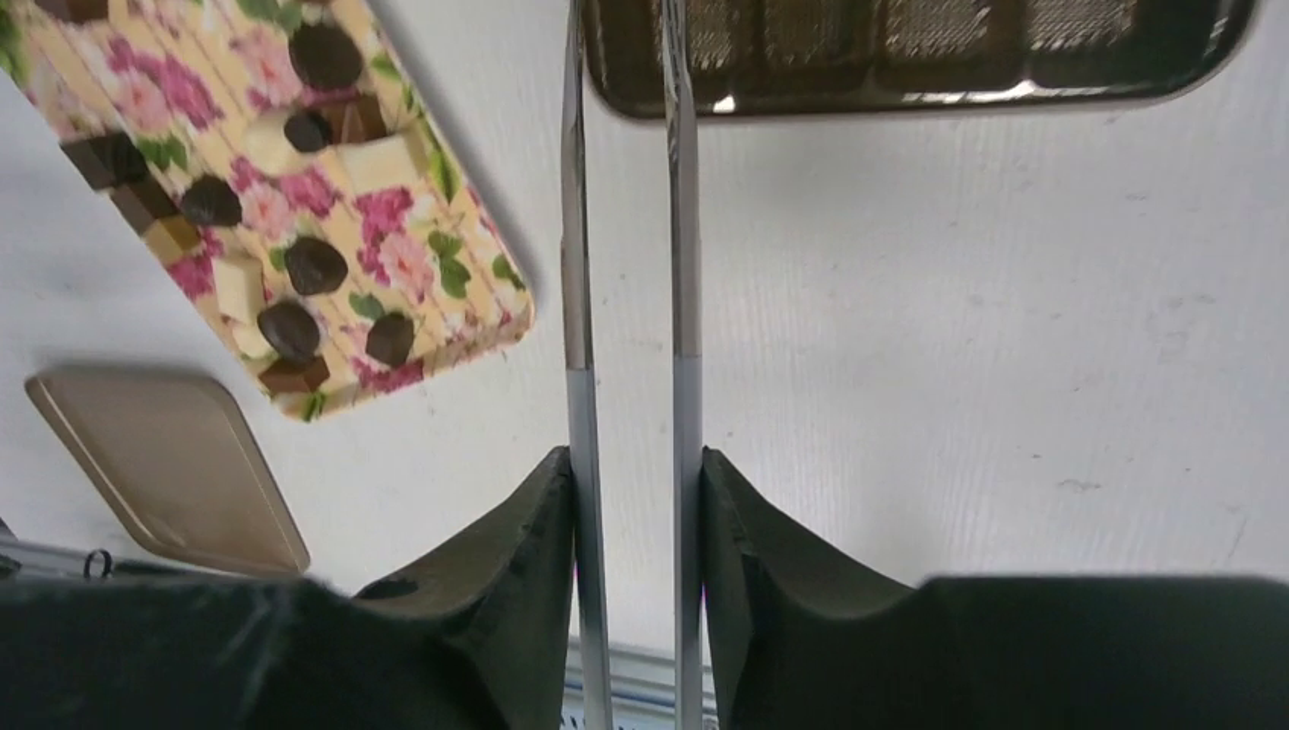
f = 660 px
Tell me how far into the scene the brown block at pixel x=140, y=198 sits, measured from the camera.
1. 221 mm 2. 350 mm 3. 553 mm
2.

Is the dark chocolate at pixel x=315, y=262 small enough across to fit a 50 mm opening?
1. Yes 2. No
1.

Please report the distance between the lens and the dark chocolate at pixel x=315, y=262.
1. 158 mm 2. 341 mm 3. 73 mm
2.

